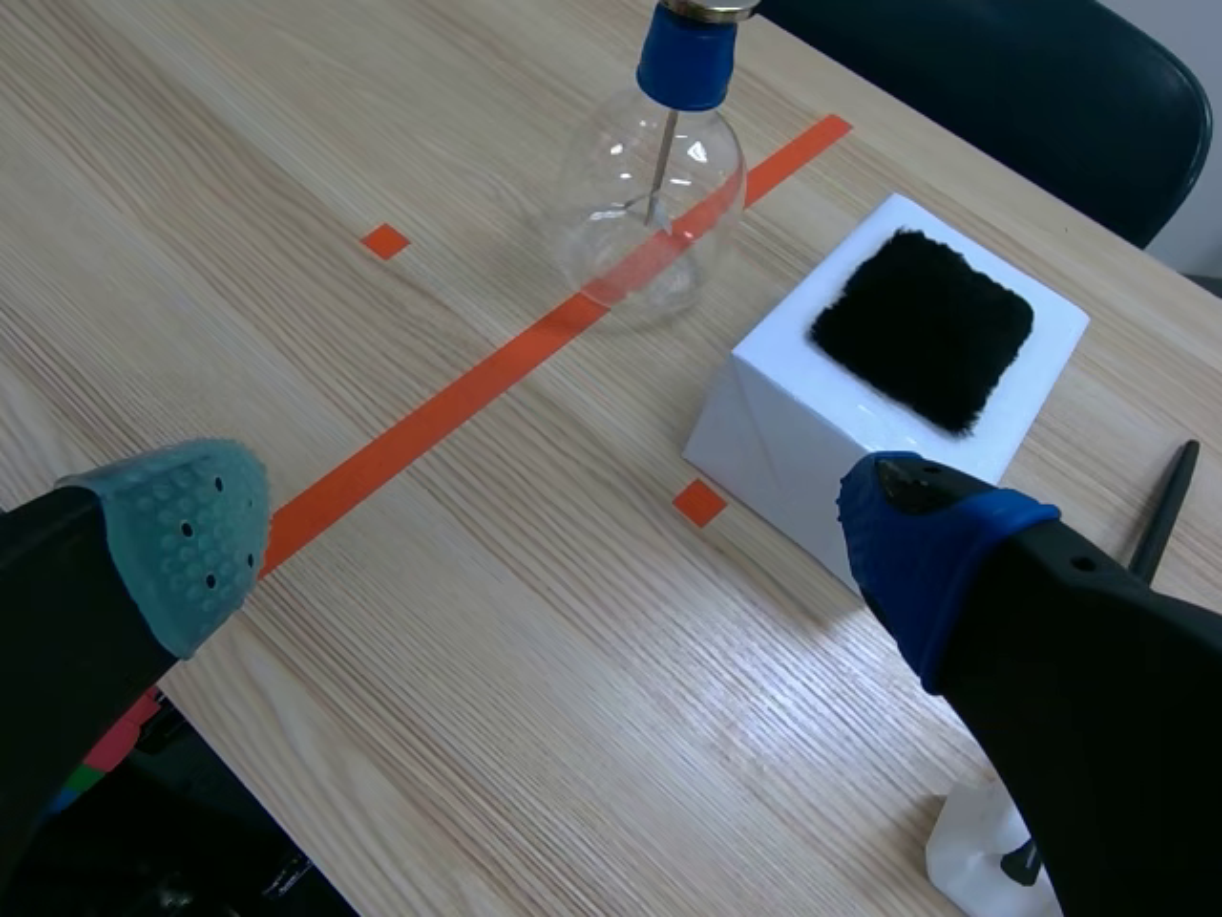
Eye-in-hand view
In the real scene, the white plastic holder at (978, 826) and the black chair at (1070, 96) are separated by 52.9 centimetres, point to point.
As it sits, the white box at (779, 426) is 8.3 centimetres tall.
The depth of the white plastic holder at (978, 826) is 25.5 centimetres.
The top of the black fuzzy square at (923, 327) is 8.7 centimetres above the table.
